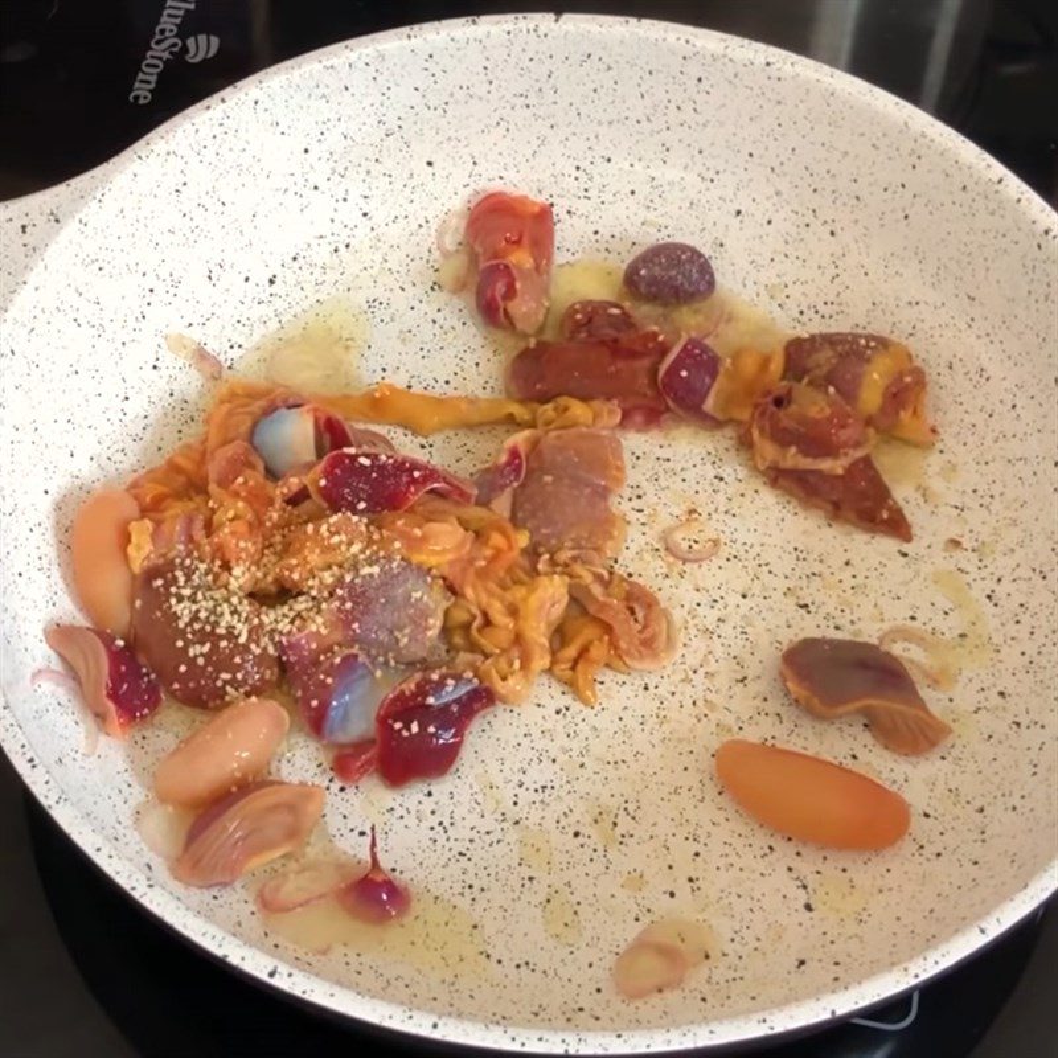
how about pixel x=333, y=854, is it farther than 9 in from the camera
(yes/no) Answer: Yes
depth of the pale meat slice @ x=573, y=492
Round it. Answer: 23 in
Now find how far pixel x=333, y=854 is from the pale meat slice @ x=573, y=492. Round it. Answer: 4 in
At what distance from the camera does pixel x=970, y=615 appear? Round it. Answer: 23 in
